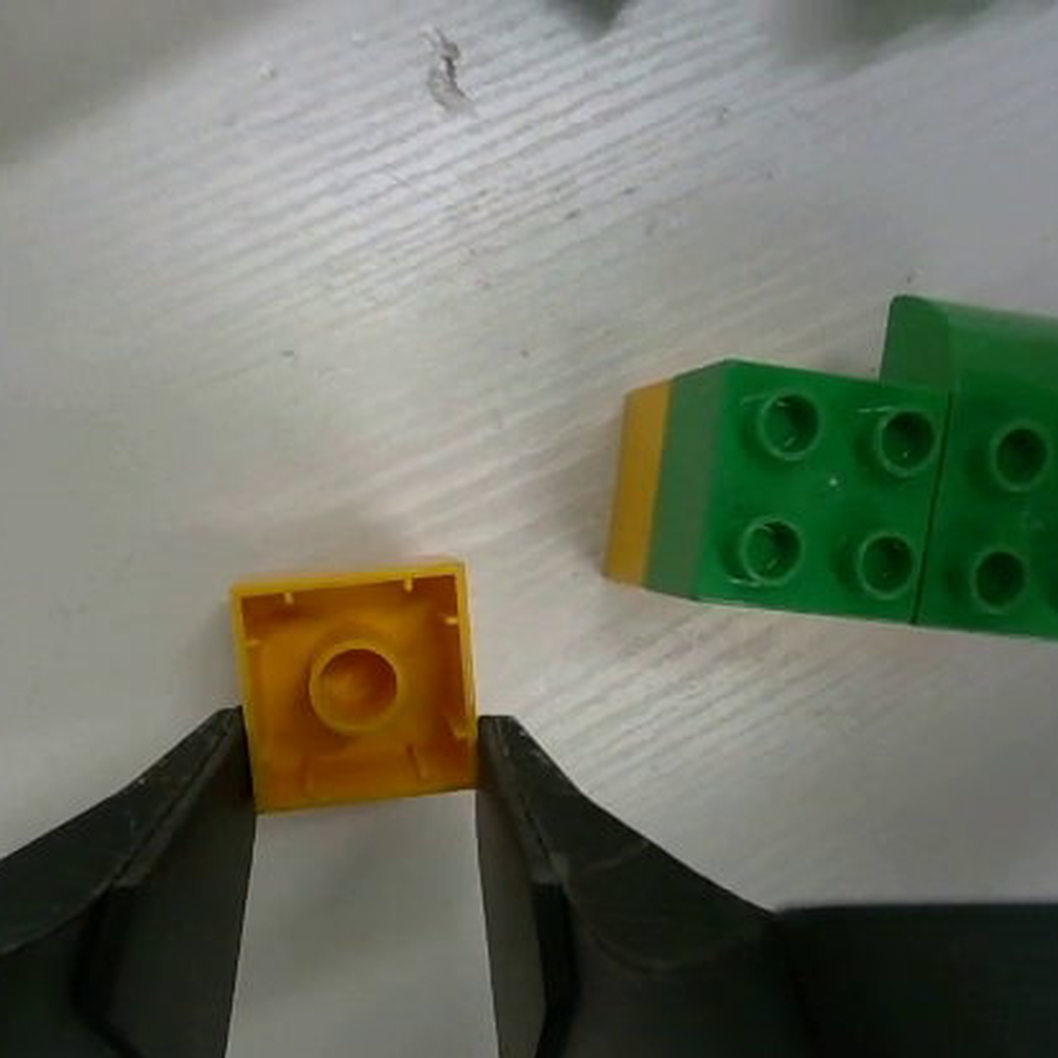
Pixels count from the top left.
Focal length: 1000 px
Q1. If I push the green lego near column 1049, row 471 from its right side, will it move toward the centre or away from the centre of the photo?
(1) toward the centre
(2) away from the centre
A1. 1

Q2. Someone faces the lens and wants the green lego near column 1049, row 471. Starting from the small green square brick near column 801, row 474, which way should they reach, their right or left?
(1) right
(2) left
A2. 2

